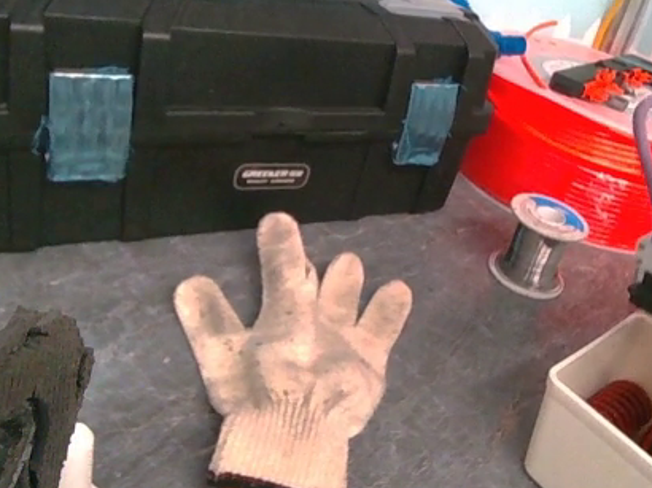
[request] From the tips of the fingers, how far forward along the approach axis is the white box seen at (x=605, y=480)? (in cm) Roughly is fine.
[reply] I'd say 14 cm.
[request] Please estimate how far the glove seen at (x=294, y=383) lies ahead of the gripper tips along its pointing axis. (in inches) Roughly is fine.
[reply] About 7 in.
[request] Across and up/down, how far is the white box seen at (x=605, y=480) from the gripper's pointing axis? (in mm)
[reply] The gripper should go 112 mm to the right and 216 mm down.
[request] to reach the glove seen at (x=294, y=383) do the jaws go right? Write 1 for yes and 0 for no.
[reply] 0
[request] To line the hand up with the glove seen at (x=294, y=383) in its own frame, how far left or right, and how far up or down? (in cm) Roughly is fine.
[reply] The in-plane displacement from the gripper axis to the glove seen at (x=294, y=383) amounts to 5 cm to the left and 19 cm down.
